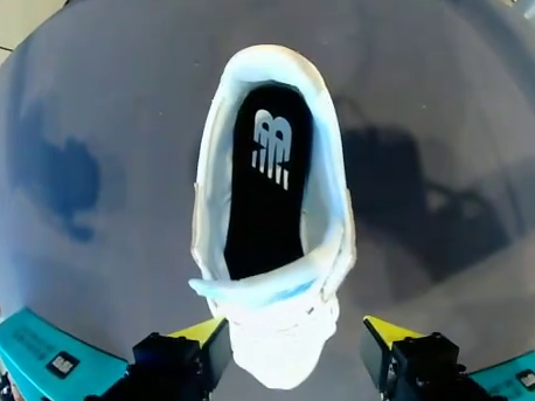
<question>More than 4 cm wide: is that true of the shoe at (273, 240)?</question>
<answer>Yes.</answer>
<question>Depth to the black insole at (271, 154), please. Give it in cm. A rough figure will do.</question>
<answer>18</answer>
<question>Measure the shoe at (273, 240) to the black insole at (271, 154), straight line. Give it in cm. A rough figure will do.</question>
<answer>7</answer>
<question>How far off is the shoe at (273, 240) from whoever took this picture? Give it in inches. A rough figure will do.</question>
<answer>8</answer>
